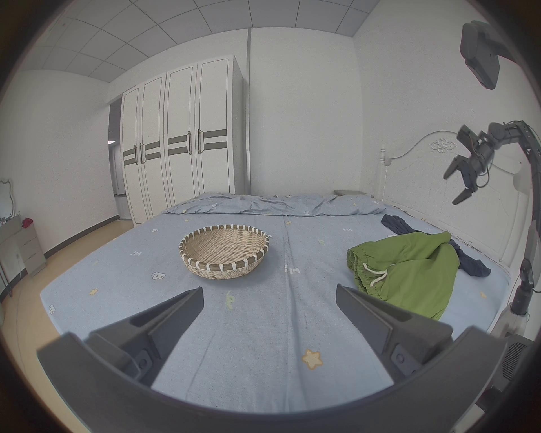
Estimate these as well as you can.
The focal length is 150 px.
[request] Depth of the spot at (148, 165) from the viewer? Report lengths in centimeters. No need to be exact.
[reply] about 131cm
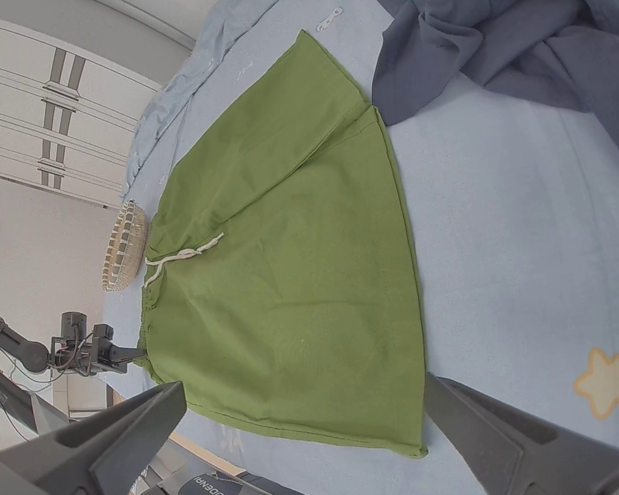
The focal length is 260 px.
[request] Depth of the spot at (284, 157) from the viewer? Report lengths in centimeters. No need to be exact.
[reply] about 27cm
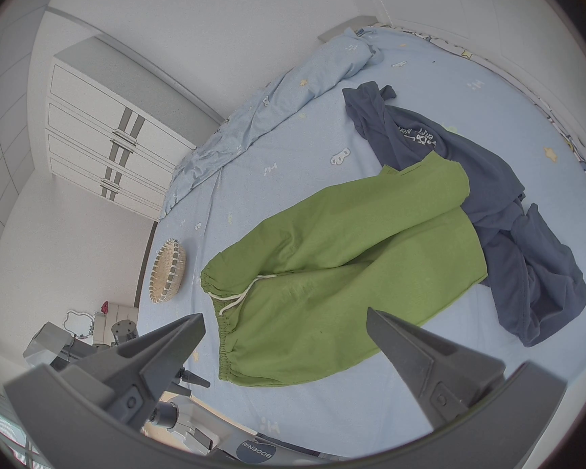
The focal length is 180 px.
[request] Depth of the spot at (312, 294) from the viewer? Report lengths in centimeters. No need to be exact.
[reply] about 27cm
